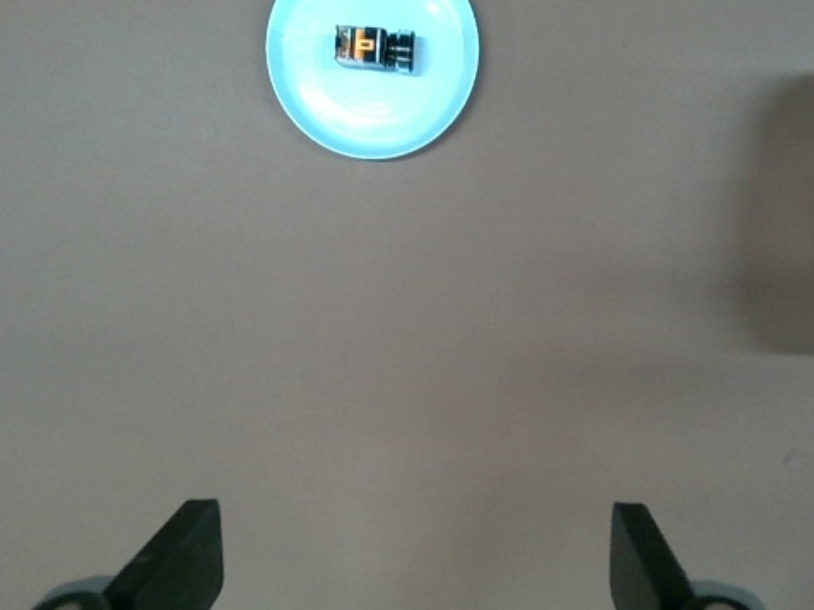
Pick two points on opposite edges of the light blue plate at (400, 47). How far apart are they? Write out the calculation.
Actual span ≈ 18.3 cm
Edges: (267, 47), (477, 47)
Span in the image = 477 - 267 = 210 px
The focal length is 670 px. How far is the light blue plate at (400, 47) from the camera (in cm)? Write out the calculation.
Distance from the camera = focal length · actual span / span in the image = 670 · 18.3 / 210 = 58.4 cm
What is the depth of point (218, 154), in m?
0.61
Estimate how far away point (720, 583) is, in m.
0.67
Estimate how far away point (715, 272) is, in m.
0.61
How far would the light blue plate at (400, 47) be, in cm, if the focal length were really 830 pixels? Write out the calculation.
Distance from the camera = focal length · actual span / span in the image = 830 · 18.3 / 210 = 72.3 cm
